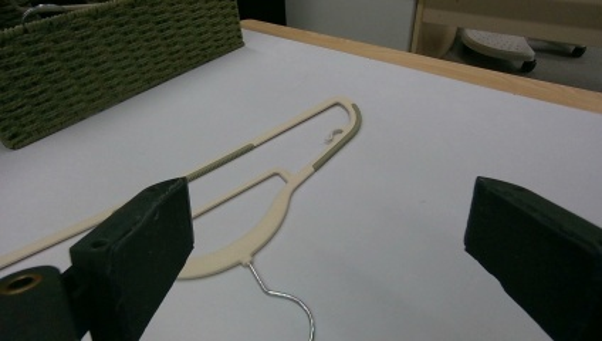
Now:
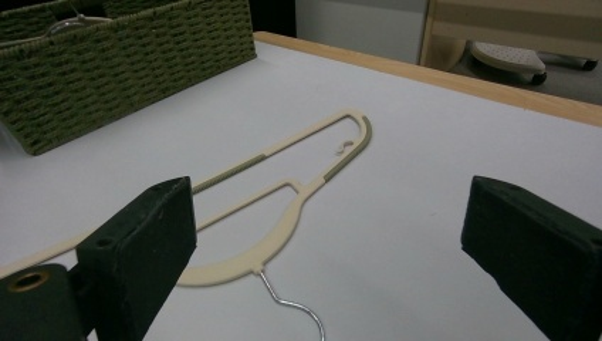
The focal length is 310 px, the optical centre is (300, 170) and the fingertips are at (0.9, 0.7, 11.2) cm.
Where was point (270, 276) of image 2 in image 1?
[259, 267]
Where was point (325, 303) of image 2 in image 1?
[316, 293]
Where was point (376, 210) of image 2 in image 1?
[366, 199]
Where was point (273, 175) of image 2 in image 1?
[262, 164]
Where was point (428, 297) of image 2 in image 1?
[420, 287]
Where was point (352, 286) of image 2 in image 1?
[342, 275]
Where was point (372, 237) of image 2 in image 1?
[362, 226]
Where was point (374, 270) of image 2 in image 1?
[364, 259]
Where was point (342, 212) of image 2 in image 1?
[332, 201]
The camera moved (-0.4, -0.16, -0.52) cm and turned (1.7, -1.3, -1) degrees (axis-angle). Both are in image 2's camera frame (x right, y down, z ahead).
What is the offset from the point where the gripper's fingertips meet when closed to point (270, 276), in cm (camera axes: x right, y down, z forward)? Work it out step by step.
Same point in image 1: (259, 267)
Lens distortion: small
Without the rotation = (259, 267) rotated by (-1.7, 1.3, 1) degrees = (264, 276)
Parallax in x = 264 - 270 = -6 px, too small to triangulate
Estimated depth: about 23.2 cm
Right of the camera = (x - centre x) * depth / focal length = (270 - 300) * 23.2 / 310 = -2.2 cm
Down from the camera = (y - centre y) * depth / focal length = (276 - 170) * 23.2 / 310 = 7.9 cm
From the fingertips = (right, down, depth) - fingertips = (-2.2, 7.9, 23.2) - (0.9, 0.7, 11.2) = (-3.1, 7.2, 12.0) cm
Between the fingers? no
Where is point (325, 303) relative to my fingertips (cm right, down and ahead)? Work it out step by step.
Same point in image 1: (316, 293)
Lens distortion: small
Without the rotation = (316, 293) rotated by (-1.7, 1.3, 1) degrees = (321, 304)
Parallax in x = 321 - 325 = -4 px, too small to triangulate
Estimated depth: about 21.2 cm
Right of the camera = (x - centre x) * depth / focal length = (325 - 300) * 21.2 / 310 = 1.7 cm
Down from the camera = (y - centre y) * depth / focal length = (303 - 170) * 21.2 / 310 = 9.1 cm
From the fingertips = (right, down, depth) - fingertips = (1.7, 9.1, 21.2) - (0.9, 0.7, 11.2) = (0.8, 8.4, 10.0) cm
Between the fingers? no
